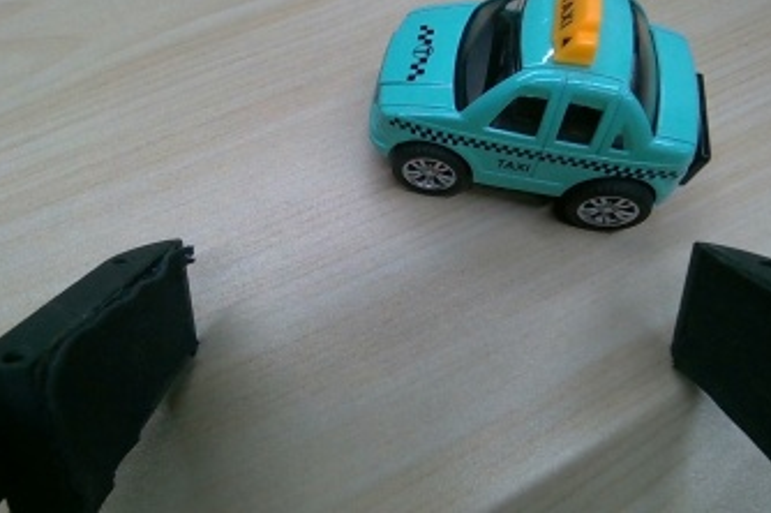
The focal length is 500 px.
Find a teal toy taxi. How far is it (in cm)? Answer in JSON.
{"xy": [539, 95], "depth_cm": 8.8}
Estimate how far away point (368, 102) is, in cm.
12.5
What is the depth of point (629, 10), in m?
0.09
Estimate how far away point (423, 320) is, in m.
0.10
